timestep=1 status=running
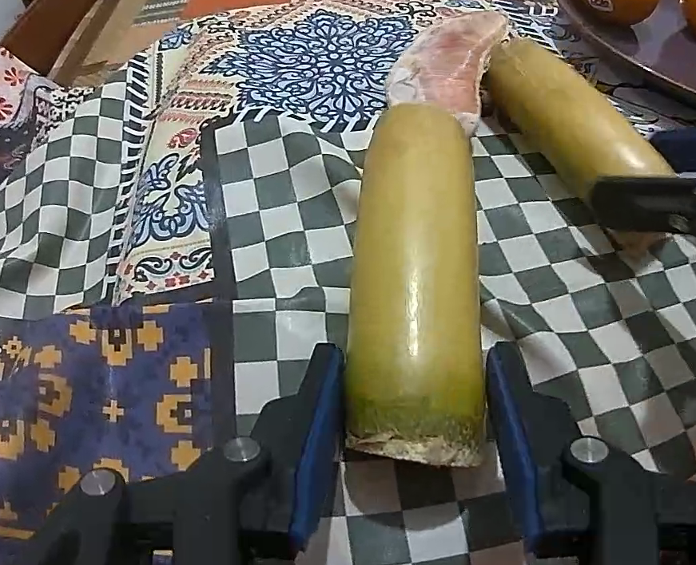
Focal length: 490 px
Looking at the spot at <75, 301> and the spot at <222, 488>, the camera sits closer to the spot at <222, 488>.
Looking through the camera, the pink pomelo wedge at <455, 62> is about 19.2 cm away.
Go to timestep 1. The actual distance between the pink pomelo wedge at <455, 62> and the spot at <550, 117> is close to 4.8 cm.
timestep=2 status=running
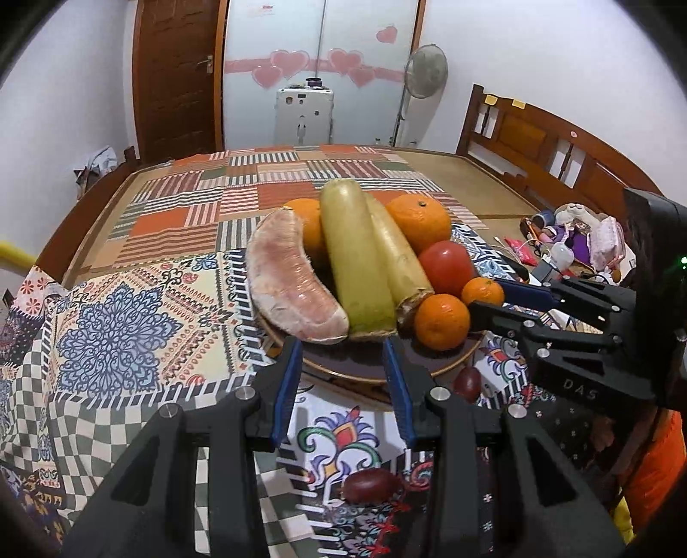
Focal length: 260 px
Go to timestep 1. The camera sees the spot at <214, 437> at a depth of 13.0 cm.
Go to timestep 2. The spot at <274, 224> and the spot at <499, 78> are 169.0 cm apart.
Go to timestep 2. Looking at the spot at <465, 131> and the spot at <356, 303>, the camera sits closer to the spot at <356, 303>.
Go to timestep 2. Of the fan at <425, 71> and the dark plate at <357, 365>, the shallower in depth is the dark plate.
